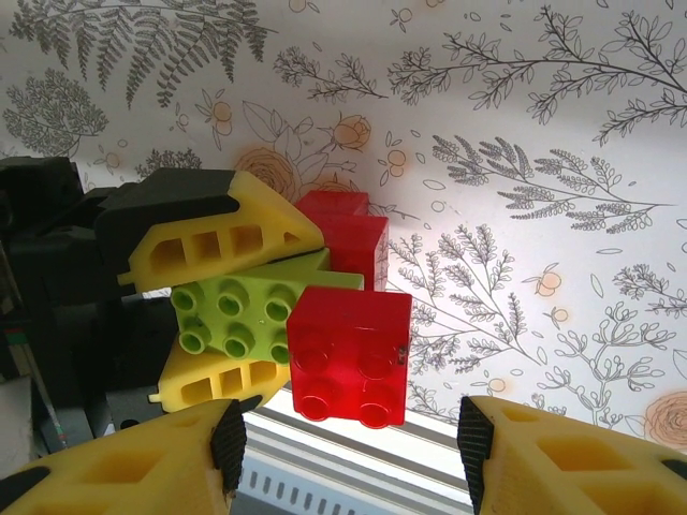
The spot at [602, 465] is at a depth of 7 centimeters.
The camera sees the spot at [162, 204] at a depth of 12 centimeters.
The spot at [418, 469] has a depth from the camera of 28 centimeters.
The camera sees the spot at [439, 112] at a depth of 20 centimeters.
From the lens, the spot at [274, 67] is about 21 centimeters away.
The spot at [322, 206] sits 20 centimeters from the camera.
